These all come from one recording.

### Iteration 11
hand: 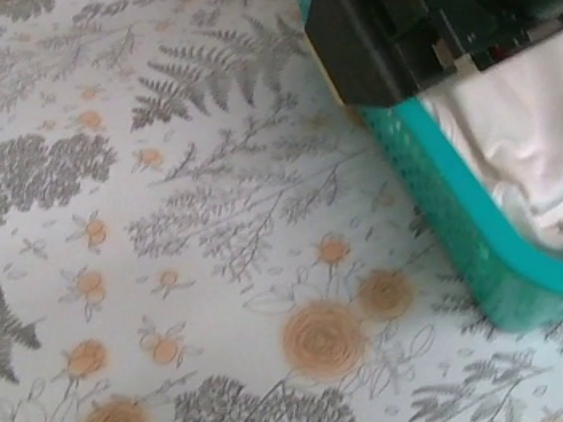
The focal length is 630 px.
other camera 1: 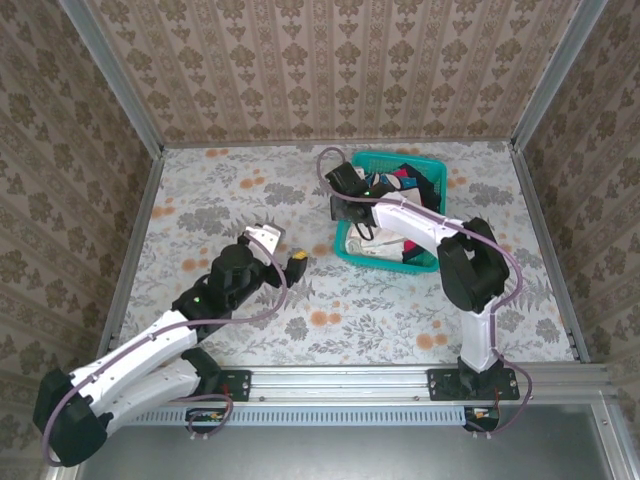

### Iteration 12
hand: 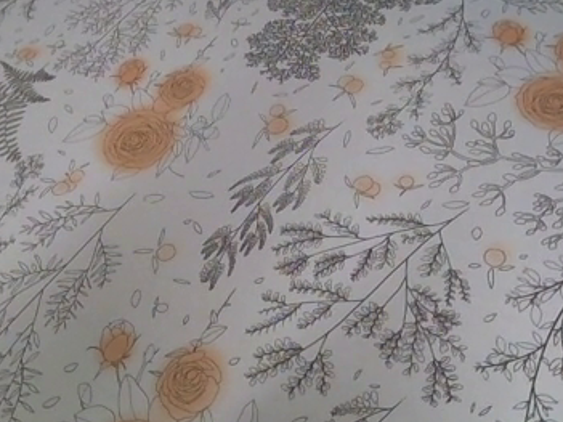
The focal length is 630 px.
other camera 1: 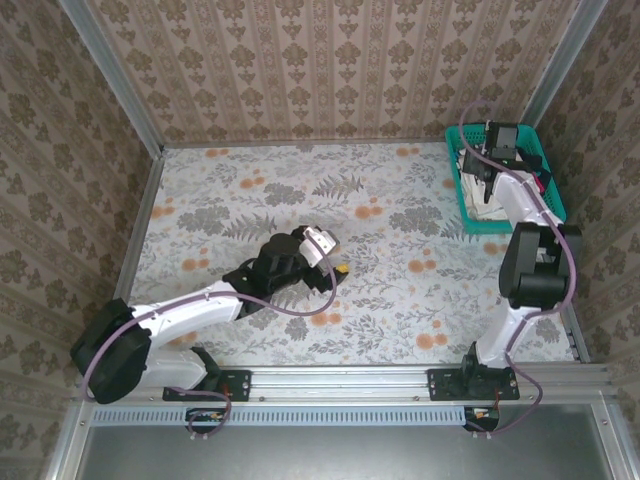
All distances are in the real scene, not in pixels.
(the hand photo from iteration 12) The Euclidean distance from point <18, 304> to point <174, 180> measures 4 in.
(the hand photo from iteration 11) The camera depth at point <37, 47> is 19 in.
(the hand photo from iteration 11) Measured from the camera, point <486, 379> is 12 in away.
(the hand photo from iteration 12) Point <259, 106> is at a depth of 13 in.
